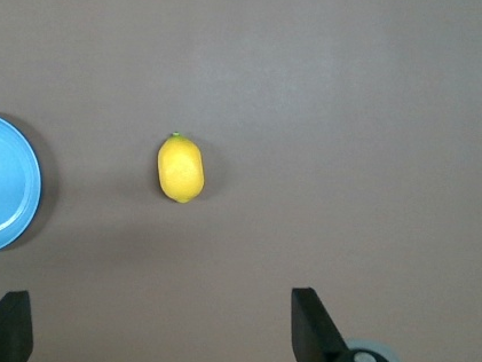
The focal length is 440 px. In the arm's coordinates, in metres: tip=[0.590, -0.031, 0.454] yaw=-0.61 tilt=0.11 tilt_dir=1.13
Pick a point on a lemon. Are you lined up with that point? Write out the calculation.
Lemon: at (180, 157)
Where the gripper would land: (186, 178)
Gap right in the image ≈ -0.008 m
Gap up in the image ≈ 0.026 m
Image right, in the arm's axes = (cos(yaw), sin(yaw)) = (cos(-0.61), sin(-0.61)) = (0.820, -0.573)
Image up, in the arm's axes = (-sin(yaw), cos(yaw)) = (0.573, 0.820)
Move = gap right * image right + gap up * image up = -0.008 * (0.820, -0.573) + 0.026 * (0.573, 0.820) = (0.008, 0.026) m
Goal = tip + move = (0.590, -0.031) + (0.008, 0.026) = (0.598, -0.005) m
Length of the move = sqrt(0.008^2 + 0.026^2) = 0.027 m
Lined up (within 0.02 m)? 0.027 >= 0.02, so no
